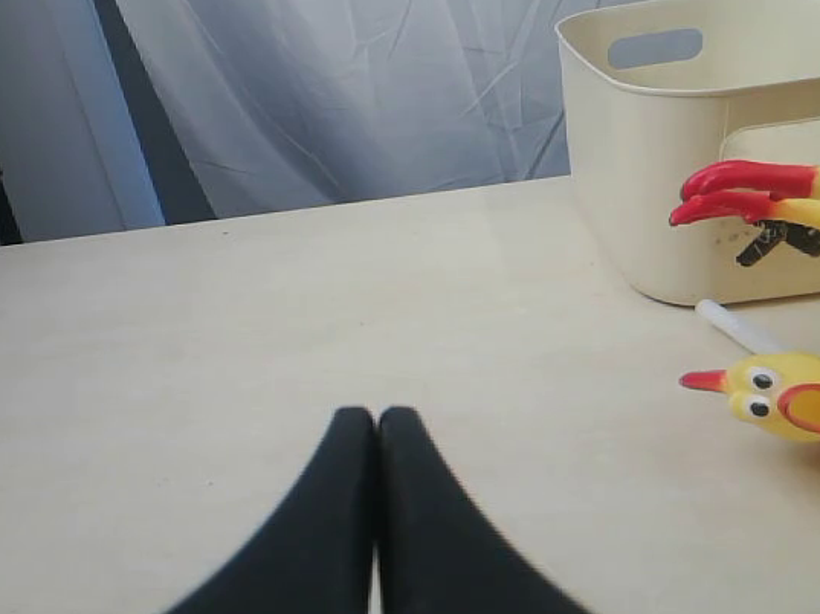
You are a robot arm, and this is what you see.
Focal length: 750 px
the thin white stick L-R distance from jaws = Right 0.216 m
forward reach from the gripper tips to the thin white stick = 0.291 m
